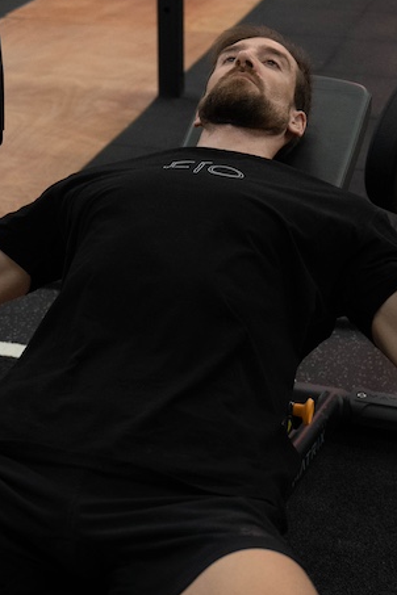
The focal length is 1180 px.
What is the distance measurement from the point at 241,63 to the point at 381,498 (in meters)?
0.80

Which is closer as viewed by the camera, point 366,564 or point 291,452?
point 291,452

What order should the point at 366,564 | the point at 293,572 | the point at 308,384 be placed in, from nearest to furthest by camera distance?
1. the point at 293,572
2. the point at 366,564
3. the point at 308,384

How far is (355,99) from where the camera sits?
2196 mm

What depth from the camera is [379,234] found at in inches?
64.3

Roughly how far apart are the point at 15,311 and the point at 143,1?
2792 millimetres

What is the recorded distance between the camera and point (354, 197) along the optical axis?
5.47 feet

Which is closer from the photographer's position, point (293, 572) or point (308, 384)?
point (293, 572)

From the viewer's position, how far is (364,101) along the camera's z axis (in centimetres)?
217

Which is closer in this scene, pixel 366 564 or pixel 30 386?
pixel 30 386

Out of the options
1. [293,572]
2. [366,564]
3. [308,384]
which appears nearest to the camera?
[293,572]

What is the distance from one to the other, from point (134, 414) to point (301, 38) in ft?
11.5

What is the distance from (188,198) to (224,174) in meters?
0.12

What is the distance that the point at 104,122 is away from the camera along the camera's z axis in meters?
3.75

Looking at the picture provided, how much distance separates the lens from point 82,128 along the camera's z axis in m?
3.70

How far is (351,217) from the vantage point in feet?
5.34

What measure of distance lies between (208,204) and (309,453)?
0.68 m

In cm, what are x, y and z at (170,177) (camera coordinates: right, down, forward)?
(-4, -16, 160)

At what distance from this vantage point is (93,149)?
3536mm

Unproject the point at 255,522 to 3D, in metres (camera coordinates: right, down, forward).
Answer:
(0.06, 0.24, 1.32)

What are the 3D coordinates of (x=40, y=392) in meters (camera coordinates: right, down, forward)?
(-0.19, 0.11, 1.44)

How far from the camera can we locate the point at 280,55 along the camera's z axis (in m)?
1.97

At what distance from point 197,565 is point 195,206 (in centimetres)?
49
